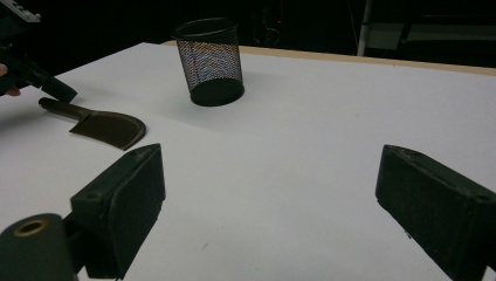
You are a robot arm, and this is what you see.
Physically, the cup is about thirteen centimetres in length.
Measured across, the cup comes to eight centimetres.
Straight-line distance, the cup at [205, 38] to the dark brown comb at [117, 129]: sixteen centimetres.
